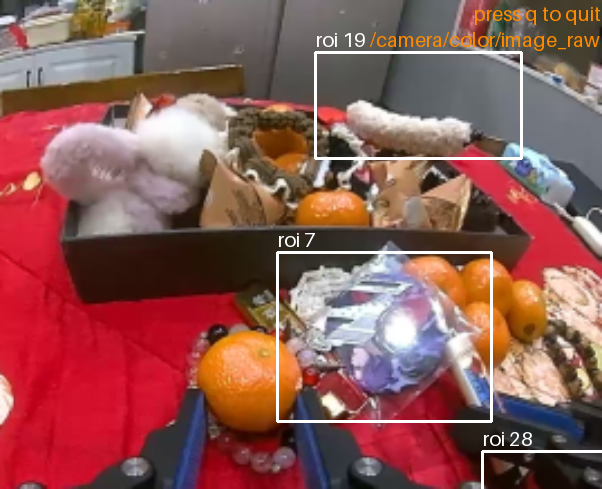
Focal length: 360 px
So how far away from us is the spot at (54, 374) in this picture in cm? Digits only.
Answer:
11.5
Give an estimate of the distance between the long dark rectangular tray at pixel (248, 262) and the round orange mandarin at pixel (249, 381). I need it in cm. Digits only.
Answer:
7.1
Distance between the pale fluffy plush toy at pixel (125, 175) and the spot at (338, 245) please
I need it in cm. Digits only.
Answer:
11.3
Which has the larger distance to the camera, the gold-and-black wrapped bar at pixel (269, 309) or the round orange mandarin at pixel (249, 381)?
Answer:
gold-and-black wrapped bar
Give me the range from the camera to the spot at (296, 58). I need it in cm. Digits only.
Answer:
115.9
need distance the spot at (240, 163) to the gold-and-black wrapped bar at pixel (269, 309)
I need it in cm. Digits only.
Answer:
8.7
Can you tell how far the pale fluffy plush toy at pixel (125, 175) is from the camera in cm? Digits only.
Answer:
16.4
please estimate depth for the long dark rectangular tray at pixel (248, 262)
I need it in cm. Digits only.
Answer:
16.9
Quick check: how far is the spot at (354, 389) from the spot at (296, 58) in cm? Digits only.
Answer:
124.8
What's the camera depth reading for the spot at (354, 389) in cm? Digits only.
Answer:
14.2
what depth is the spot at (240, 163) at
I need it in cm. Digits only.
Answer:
20.0
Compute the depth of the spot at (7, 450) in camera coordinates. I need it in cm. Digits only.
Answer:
8.2
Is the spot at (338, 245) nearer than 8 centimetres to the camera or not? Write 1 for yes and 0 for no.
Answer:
0
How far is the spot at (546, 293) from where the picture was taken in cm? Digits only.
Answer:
26.7
